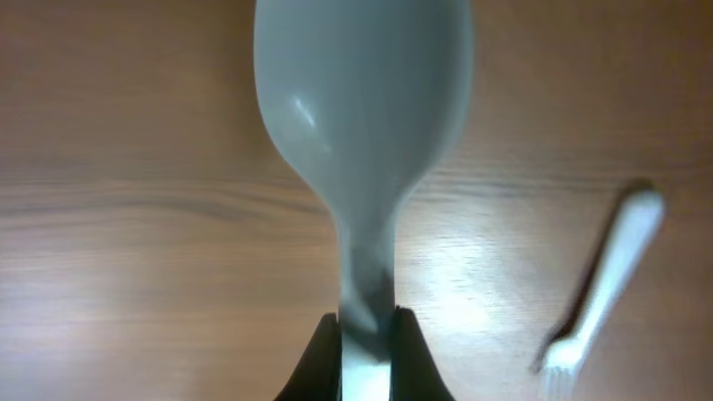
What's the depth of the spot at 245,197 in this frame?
Estimated at 0.204 meters.

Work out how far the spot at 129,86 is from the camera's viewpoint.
0.178 meters, roughly.

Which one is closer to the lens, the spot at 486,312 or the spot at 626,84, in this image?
That would be the spot at 626,84.

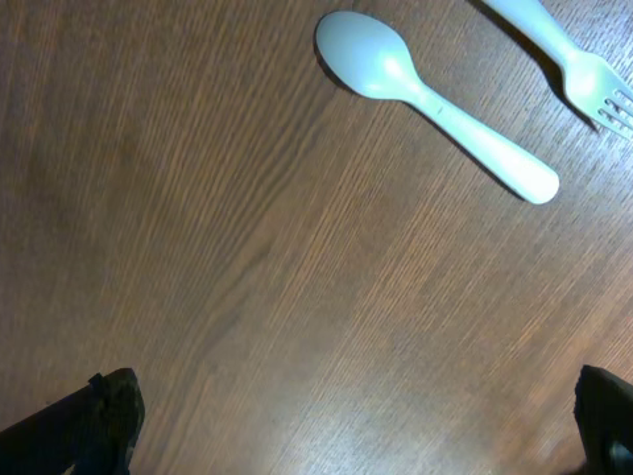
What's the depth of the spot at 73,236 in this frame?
Estimated at 0.257 meters.

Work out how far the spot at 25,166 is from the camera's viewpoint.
0.241 meters, roughly.

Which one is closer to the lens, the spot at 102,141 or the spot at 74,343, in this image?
That would be the spot at 102,141.

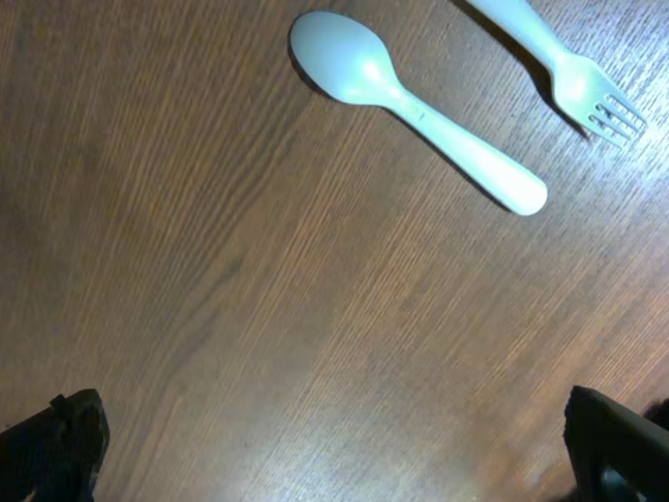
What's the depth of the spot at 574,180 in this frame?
Estimated at 0.254 meters.

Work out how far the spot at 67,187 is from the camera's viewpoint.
0.230 meters, roughly.

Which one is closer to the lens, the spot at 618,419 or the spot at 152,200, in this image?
That would be the spot at 618,419.

